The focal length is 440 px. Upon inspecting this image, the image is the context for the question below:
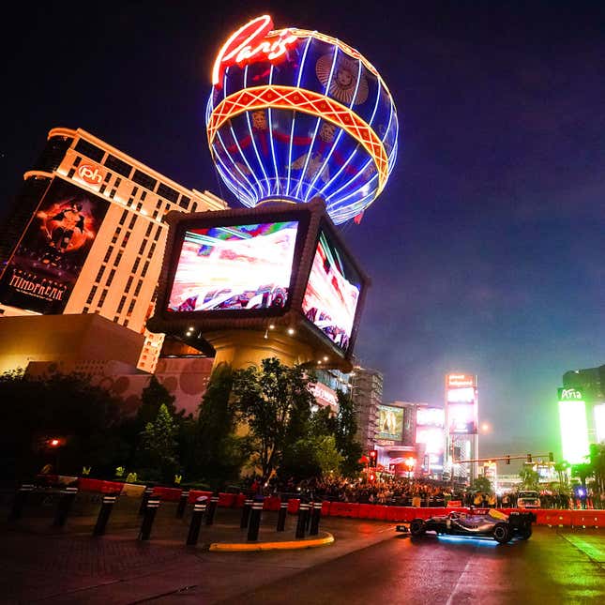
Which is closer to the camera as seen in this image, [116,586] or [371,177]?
[116,586]

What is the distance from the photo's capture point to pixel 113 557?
8.55m

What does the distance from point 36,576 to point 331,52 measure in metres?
33.6

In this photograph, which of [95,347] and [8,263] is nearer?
[95,347]

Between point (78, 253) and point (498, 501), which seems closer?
point (498, 501)

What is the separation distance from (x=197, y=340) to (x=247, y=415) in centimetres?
1860

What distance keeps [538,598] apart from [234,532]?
880 cm

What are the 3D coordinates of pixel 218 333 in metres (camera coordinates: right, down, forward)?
(-6.61, 2.42, 34.59)

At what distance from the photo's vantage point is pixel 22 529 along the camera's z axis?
1080 centimetres

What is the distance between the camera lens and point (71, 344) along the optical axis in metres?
51.3

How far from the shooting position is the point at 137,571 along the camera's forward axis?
24.9 ft

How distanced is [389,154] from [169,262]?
63.6 ft

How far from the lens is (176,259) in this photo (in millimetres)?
34250

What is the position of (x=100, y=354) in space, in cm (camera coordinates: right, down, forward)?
(-2373, 607, 5197)

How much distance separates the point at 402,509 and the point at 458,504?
1291cm

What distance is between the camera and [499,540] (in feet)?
46.8

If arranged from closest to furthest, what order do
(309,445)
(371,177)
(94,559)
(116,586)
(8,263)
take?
1. (116,586)
2. (94,559)
3. (309,445)
4. (371,177)
5. (8,263)

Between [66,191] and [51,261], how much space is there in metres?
13.3

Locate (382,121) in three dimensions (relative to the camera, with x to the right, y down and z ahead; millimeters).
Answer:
(6070, -13783, 33625)

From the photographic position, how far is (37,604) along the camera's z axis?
216 inches

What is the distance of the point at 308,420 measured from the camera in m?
27.0

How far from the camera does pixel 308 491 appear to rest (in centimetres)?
2219

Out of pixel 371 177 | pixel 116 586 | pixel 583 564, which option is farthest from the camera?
pixel 371 177
